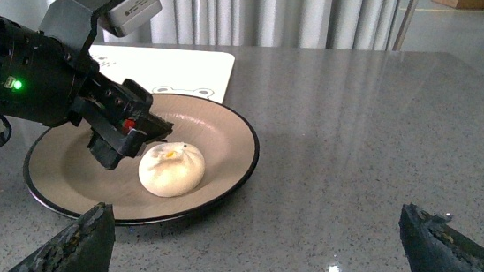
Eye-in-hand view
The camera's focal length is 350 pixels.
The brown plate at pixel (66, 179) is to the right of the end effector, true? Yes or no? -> No
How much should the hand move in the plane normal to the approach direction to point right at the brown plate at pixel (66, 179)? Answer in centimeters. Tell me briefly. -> Go 14.9 centimeters to the left and 12.4 centimeters down.
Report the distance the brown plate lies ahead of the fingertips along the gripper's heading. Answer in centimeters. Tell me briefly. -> Around 17.8 centimeters to go.
